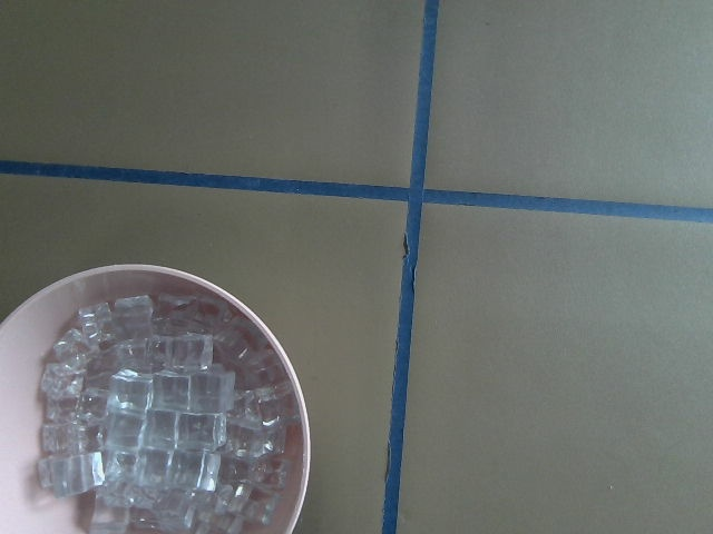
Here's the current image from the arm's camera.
From where the picture was taken, the surface at x=201, y=128 is about 391 millimeters away.
Along the camera's viewing axis, the surface at x=613, y=224 is 370 millimeters out.
Relative to the camera, the surface at x=5, y=85 sits at a depth of 402 millimeters.
The picture puts the surface at x=468, y=372 at a depth of 370 millimeters.
Along the camera's viewing axis, the surface at x=306, y=152 is 385 millimeters out.
Taking depth into account, the surface at x=5, y=85 and the surface at x=613, y=224 are 475 millimeters apart.
Measured from the camera, the surface at x=154, y=416 is 323 millimeters away.
The camera is separated from the surface at x=440, y=510 by 365 millimeters.
